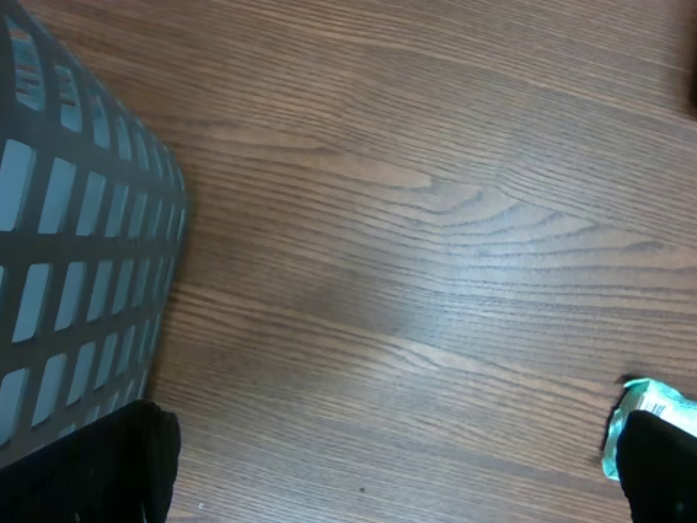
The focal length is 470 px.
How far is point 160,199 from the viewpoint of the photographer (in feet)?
0.875

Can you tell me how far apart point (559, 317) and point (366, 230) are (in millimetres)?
161

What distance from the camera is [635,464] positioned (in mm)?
85

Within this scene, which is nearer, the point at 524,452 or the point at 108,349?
the point at 108,349

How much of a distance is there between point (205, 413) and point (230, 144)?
0.198 metres

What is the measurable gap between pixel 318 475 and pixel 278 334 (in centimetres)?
10.9

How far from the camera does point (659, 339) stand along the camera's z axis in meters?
0.341

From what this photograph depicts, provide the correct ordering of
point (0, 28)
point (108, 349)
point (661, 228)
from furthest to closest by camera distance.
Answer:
point (661, 228)
point (108, 349)
point (0, 28)

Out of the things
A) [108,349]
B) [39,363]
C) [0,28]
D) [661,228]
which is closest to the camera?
[0,28]

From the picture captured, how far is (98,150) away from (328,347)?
0.211 metres

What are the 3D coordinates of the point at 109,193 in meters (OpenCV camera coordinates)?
(-0.099, -0.028, 0.206)

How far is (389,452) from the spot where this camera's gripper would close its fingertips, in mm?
279

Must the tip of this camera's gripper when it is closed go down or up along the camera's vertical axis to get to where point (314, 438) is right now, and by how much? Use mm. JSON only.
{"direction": "down", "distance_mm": 97}

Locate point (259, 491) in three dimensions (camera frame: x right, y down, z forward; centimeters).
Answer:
(-6.5, 17.0, 35.5)

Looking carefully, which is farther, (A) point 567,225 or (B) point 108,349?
(A) point 567,225

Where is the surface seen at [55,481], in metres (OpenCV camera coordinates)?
(-0.041, 0.031, 0.070)

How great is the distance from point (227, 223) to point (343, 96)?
0.415ft

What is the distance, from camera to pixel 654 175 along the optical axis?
1.122 ft

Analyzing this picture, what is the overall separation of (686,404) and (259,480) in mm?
323

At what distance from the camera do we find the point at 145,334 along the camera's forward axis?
11.74 inches

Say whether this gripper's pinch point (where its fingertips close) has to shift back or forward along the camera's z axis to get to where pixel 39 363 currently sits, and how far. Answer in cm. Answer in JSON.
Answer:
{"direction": "forward", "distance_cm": 8.6}

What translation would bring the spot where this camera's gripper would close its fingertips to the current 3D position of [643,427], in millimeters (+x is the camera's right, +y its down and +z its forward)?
(47, -3, -12)

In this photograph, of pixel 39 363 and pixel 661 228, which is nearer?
pixel 39 363

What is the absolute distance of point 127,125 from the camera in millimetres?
228

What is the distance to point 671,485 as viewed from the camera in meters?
0.073

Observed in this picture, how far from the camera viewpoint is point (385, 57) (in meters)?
0.351

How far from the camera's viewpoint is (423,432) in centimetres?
34.9
